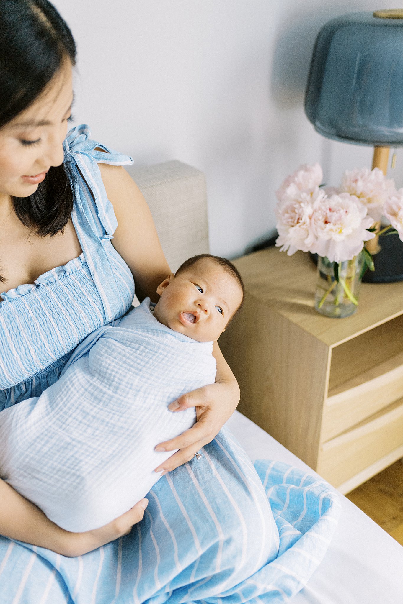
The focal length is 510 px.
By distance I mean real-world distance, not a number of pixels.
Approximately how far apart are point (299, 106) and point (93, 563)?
1.37 m

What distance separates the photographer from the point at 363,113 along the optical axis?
121cm

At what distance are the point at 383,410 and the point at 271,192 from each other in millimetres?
753

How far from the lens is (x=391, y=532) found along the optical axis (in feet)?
4.64

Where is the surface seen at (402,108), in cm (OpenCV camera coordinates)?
(46, -45, 119)

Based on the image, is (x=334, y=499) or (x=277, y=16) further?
(x=277, y=16)

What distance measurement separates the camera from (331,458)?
1360 mm

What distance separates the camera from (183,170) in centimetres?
128

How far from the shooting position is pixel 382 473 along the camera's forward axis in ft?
5.32

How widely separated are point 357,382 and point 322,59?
815mm

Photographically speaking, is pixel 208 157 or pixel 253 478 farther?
pixel 208 157

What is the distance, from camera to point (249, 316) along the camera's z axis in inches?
53.8

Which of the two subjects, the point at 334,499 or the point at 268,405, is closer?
the point at 334,499

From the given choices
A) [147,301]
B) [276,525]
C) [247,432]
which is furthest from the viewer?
[247,432]

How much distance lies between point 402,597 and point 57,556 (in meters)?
0.54

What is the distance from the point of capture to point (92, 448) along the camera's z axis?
77cm

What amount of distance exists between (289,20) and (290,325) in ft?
2.85

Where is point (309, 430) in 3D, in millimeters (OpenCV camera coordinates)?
(277, 329, 1322)

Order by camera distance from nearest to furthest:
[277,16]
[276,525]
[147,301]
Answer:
1. [276,525]
2. [147,301]
3. [277,16]

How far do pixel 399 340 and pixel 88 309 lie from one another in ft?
3.26

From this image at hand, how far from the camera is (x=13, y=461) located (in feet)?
2.52

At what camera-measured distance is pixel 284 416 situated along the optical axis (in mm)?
1389

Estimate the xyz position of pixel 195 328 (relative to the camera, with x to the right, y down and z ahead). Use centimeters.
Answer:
(-1, 5, 89)
